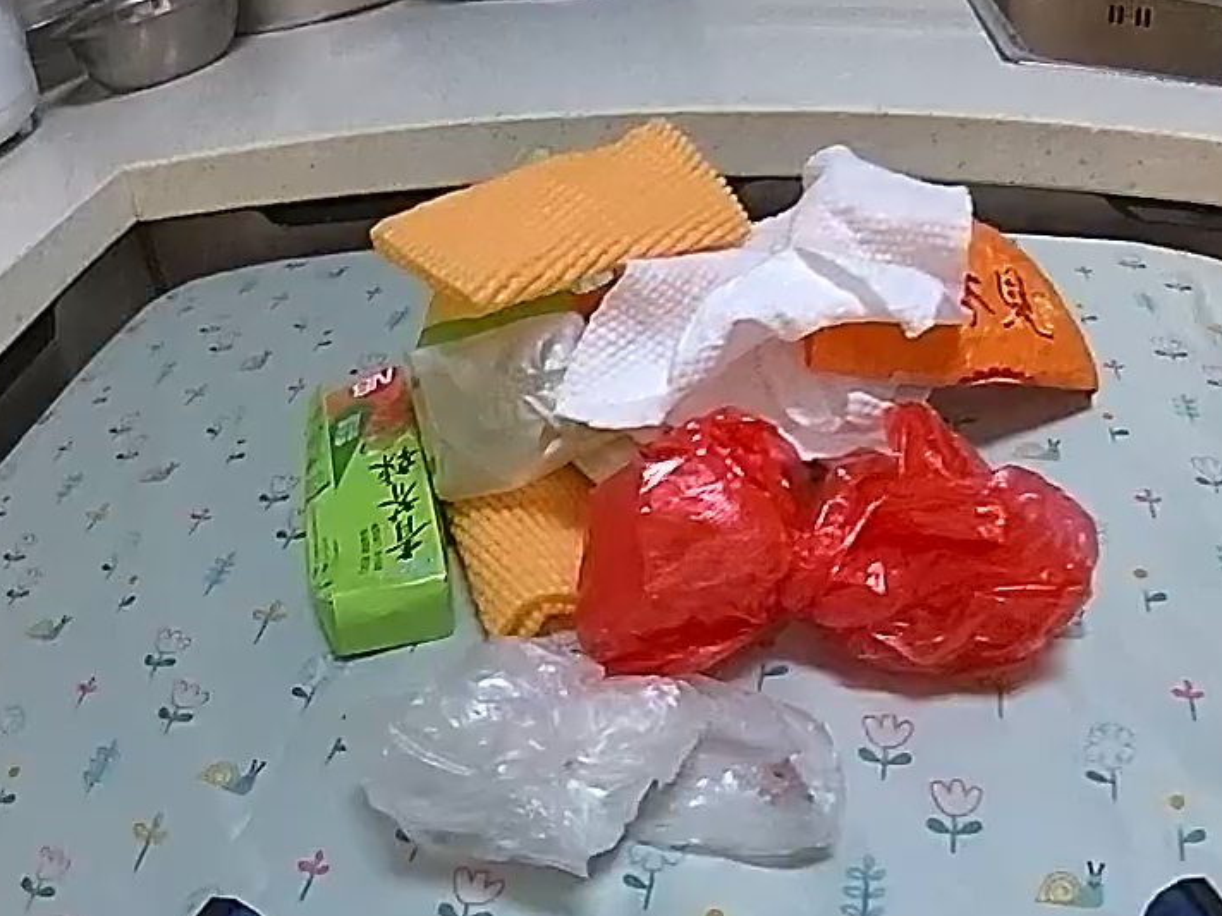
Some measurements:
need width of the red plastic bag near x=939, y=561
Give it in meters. Roughly 0.080 m.
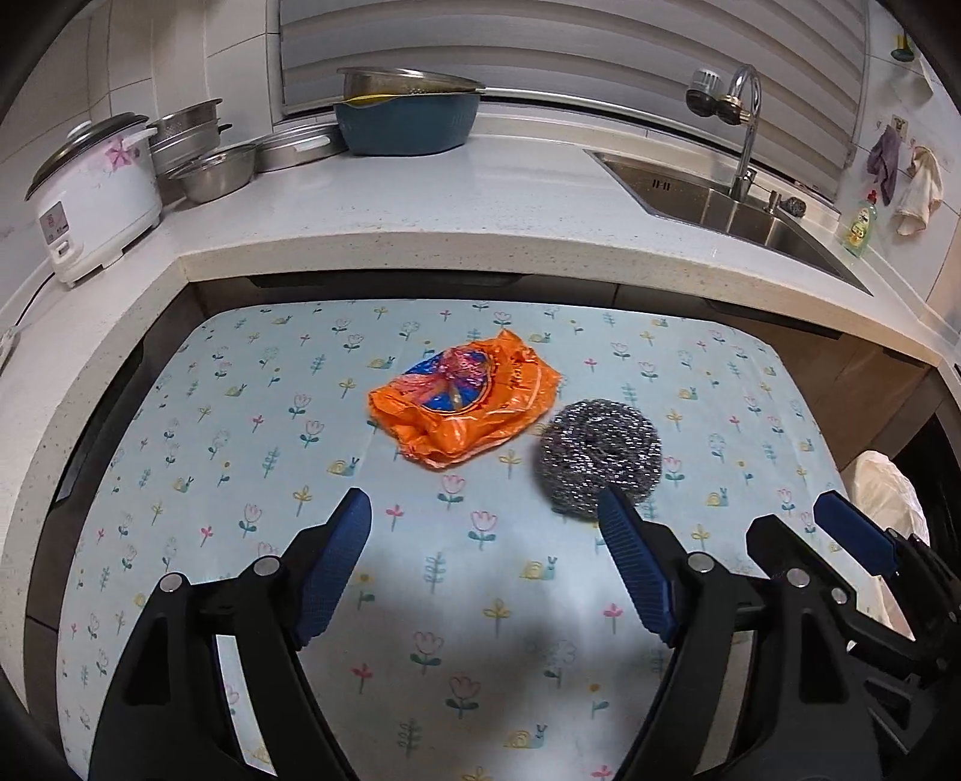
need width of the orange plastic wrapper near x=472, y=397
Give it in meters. Roughly 0.110 m.
